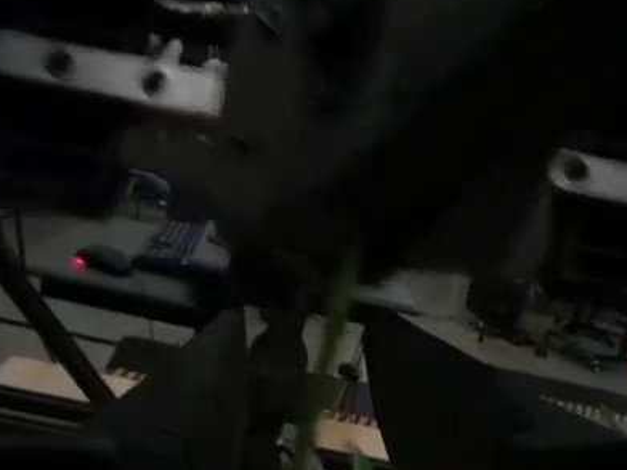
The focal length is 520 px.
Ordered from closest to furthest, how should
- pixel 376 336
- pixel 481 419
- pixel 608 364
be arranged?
pixel 481 419 → pixel 376 336 → pixel 608 364

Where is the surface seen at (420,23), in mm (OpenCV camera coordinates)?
(14, -28, 70)

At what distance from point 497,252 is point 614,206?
1.91 inches

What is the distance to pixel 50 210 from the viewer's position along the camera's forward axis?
10.9cm

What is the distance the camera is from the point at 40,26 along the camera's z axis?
0.363 feet

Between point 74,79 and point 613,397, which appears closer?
point 74,79

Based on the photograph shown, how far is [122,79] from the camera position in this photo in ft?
0.37

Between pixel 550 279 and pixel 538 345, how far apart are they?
447.1 centimetres

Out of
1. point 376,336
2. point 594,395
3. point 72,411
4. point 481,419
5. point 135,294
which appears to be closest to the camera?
point 481,419

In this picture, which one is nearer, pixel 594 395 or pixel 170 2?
pixel 170 2

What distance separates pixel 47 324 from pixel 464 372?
0.55 metres

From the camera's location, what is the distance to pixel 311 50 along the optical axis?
9.7 centimetres

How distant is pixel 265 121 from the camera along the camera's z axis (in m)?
0.10

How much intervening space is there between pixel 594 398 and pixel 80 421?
3.56m

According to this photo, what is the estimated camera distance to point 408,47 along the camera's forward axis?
72 millimetres

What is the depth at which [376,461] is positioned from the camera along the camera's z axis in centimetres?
66.8

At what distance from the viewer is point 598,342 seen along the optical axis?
4.43m

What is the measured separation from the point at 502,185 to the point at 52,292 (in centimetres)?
95.0

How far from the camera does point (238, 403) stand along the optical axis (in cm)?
9.0

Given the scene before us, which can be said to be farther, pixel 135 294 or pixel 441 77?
pixel 135 294

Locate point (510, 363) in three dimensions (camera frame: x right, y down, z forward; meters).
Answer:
(1.348, 0.885, 3.714)

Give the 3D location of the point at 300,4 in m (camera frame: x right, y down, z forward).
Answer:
(-0.003, -0.044, 0.099)

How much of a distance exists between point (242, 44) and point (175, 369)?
0.07 m
